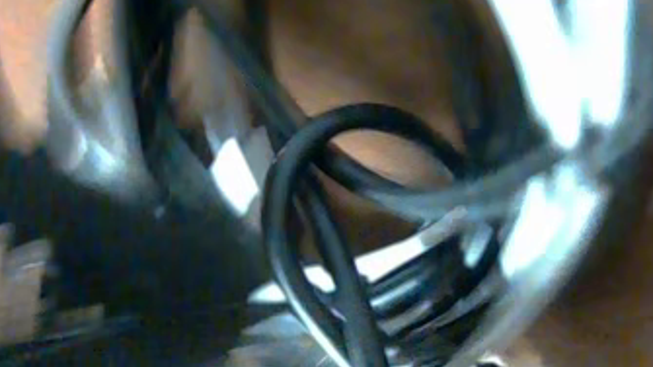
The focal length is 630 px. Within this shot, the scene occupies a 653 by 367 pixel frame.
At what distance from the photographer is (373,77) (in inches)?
4.64

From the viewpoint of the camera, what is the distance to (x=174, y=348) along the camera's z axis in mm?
87

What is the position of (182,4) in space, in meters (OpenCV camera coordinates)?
(-0.030, -0.038, 0.140)

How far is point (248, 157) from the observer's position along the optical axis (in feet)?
0.420

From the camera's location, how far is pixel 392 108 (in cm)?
10.7

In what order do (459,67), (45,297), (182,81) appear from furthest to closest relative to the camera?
1. (182,81)
2. (459,67)
3. (45,297)

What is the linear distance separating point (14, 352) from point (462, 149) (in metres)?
0.070

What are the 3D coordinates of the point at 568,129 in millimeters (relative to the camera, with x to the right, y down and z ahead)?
(35, -8, 88)

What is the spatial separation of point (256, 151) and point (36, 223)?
0.169 feet

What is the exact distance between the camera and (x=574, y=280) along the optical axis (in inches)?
3.70

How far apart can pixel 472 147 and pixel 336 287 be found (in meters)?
0.032

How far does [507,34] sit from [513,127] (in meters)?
0.014

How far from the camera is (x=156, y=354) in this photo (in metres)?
0.085

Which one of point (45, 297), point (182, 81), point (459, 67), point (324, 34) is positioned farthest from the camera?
point (182, 81)

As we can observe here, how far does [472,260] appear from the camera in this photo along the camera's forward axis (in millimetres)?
102

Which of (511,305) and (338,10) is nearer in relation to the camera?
(511,305)

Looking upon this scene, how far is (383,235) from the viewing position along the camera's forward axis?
0.393 feet

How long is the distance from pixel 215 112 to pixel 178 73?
0.016 meters

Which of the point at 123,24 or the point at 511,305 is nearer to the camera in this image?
the point at 511,305

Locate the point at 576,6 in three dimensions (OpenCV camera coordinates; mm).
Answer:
(35, -25, 85)

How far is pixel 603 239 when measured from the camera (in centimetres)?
9.0

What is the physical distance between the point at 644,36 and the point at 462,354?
59mm

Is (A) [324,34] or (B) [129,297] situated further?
(A) [324,34]
